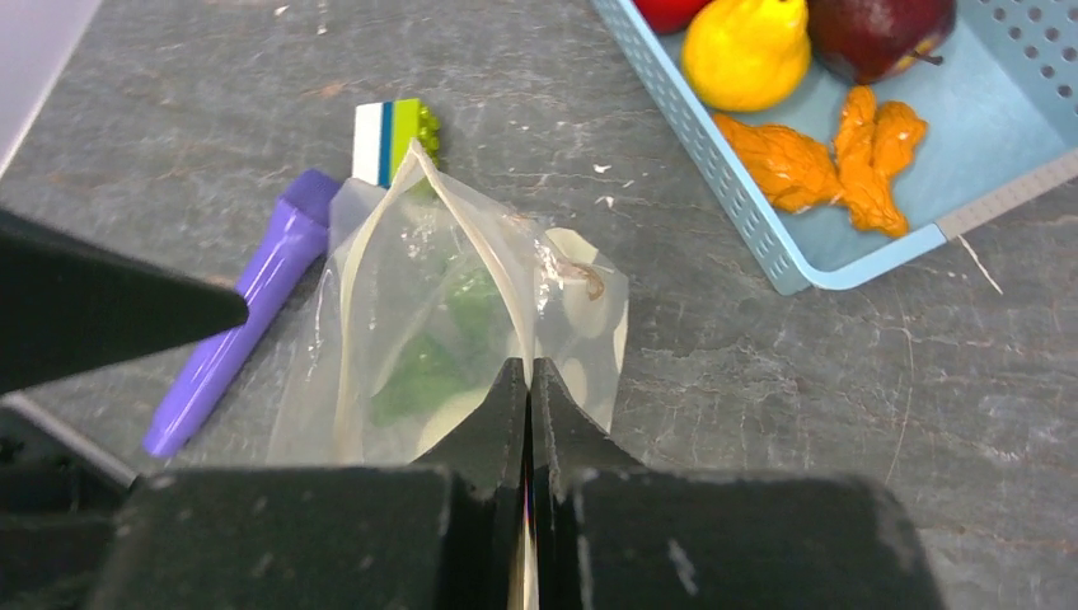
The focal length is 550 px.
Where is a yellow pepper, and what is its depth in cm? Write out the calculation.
Location: (744, 47)
Edges: (682, 55), (810, 55)
Size in pixels = 810 − 682 = 128 px
Physical size ≈ 7.4 cm
Distance from the camera = focal length × physical size / size in pixels = 550 × 7.4 / 128 = 31.8 cm
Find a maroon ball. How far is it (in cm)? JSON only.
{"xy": [879, 26], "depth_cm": 30.2}
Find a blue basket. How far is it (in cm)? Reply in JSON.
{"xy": [763, 216], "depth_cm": 27.8}
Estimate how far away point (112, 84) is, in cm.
48.6
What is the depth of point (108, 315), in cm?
16.5
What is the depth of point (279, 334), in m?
0.411
